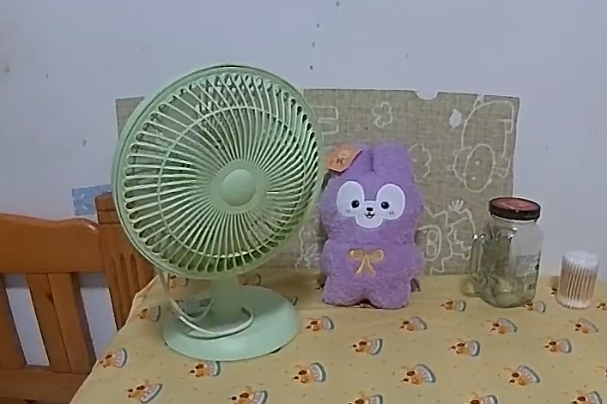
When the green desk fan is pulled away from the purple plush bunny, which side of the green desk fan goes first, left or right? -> Left
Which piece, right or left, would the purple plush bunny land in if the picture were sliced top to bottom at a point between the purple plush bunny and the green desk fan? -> Right
